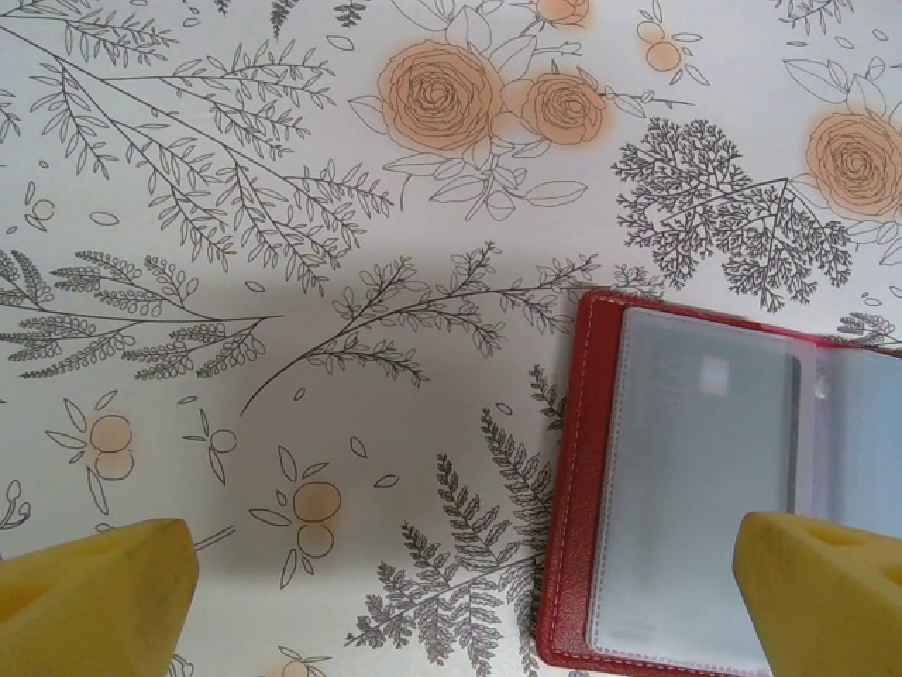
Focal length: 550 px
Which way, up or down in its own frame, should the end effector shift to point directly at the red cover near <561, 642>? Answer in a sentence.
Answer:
To aim directly at the red cover near <561, 642>, the end effector must shift, in its own frame, down.
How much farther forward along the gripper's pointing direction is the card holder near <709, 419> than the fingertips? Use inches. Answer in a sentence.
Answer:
Along the gripper's pointing direction, the card holder near <709, 419> lies ahead of the fingertips by 3in.
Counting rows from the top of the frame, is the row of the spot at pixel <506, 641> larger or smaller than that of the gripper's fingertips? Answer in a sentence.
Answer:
The row number is larger for the spot at pixel <506, 641>.
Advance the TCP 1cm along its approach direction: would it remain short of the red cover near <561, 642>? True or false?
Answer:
True.
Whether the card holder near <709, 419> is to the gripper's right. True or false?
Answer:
True.
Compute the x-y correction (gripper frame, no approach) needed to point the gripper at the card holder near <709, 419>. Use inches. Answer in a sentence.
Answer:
To line the gripper up with the card holder near <709, 419> in its own frame, it should move 3in to the right and 1in down.
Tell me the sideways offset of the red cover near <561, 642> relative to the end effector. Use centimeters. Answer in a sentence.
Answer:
The sideways correction needed to align the end effector with the red cover near <561, 642> is 3cm to the right.
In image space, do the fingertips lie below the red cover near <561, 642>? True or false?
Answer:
False.
